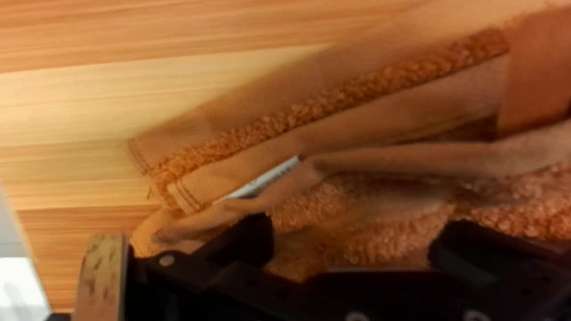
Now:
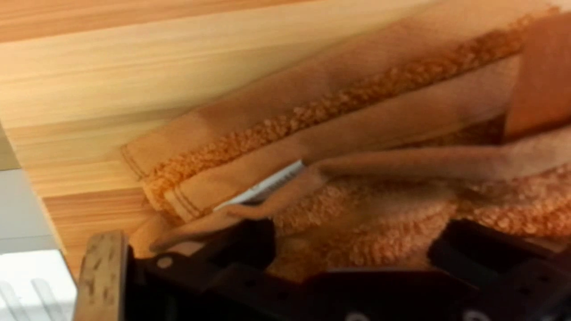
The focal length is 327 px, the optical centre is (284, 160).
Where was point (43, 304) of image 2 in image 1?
[14, 306]
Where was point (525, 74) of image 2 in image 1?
moved
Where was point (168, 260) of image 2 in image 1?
on the gripper
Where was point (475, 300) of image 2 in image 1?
on the gripper
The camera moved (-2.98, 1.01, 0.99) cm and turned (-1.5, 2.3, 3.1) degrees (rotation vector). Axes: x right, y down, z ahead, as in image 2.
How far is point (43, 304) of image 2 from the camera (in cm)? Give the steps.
In image 1: (14, 306)
Lens distortion: small
Without the rotation = (14, 306) rotated by (1.5, -2.3, -3.1) degrees = (3, 316)
Parallax in x = 3 - 43 = -40 px
Pixels from centre = 3 - 284 = -281 px
Depth = (focal length * move right - pixels from centre * move ahead) / parallax = (327 * (-2.98) - (-281) * 0.99) / (-40) = (-974.46 - (-278.19)) / (-40) = -696.27 / (-40) = 17.4 cm
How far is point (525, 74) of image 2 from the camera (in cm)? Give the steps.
In image 1: it moved, so can't triangulate
Depth by eye: about 10.3 cm
